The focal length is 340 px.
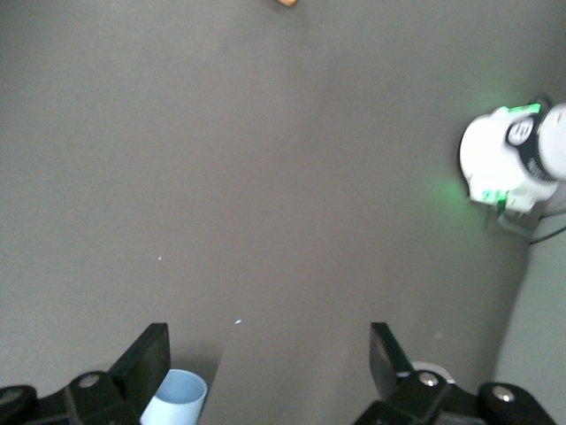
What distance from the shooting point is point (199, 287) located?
0.50m

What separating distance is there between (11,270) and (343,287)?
1.552 ft

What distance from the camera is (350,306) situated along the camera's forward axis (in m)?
0.59

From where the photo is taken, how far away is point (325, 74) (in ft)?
1.83

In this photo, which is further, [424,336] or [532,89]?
[532,89]

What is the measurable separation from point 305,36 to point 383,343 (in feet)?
1.75

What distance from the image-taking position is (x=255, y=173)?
1.727 ft

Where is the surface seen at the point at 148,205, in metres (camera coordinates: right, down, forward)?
(-0.193, -0.011, 0.478)

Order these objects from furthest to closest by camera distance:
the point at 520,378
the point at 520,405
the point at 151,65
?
the point at 520,378 > the point at 151,65 > the point at 520,405

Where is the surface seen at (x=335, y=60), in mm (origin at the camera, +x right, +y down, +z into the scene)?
(83, -254, 565)

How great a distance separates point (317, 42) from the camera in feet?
1.81

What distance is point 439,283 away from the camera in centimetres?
64.9

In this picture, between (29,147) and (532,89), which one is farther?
(532,89)

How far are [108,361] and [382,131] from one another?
1.824 ft

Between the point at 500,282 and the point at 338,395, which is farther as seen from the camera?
the point at 500,282

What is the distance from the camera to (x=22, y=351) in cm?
43.4

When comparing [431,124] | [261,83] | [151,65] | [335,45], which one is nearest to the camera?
[151,65]

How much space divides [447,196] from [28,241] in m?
0.68

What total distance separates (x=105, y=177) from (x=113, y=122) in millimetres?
75

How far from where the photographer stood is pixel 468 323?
0.68 m

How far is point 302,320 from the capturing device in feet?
1.83

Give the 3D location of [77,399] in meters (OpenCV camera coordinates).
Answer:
(-0.059, 0.053, 0.097)

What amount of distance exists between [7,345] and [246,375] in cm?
32.0
